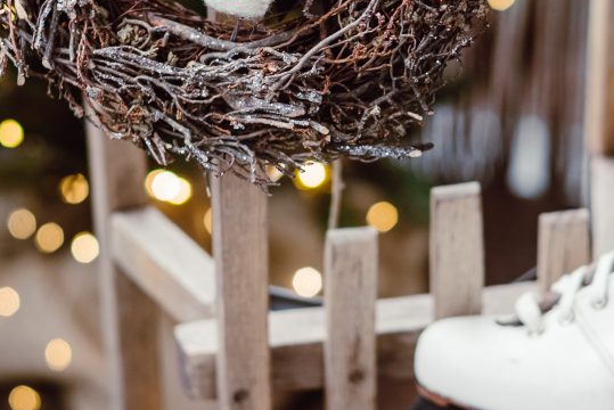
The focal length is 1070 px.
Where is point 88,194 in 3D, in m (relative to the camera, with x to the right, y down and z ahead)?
(-0.37, -0.02, 1.88)

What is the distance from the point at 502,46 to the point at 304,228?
2.96 ft

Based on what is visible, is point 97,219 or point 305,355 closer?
point 305,355

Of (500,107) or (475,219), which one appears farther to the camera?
(500,107)

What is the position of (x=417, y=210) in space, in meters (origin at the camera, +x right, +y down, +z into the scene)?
(0.19, 0.01, 1.79)

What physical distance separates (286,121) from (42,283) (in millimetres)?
1332

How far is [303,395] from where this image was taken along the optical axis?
79.6 inches

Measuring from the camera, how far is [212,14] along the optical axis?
730mm

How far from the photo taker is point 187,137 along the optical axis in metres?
0.69

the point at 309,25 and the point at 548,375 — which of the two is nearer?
the point at 309,25

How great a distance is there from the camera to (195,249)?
116 cm

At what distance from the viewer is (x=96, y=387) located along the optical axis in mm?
1875

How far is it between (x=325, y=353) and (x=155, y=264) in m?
0.23

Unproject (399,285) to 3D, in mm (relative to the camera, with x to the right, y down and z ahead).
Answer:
(172, 149, 1985)

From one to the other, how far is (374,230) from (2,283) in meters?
1.19

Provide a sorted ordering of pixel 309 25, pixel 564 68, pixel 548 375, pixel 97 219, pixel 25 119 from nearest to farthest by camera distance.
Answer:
1. pixel 309 25
2. pixel 548 375
3. pixel 97 219
4. pixel 25 119
5. pixel 564 68

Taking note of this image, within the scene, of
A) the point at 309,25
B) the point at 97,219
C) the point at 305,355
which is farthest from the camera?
the point at 97,219

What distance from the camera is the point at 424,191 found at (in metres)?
1.79

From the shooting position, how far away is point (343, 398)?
3.30ft

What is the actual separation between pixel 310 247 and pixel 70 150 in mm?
436

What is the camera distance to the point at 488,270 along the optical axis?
2314 millimetres

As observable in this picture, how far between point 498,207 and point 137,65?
2061 millimetres

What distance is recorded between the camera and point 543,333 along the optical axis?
85 centimetres
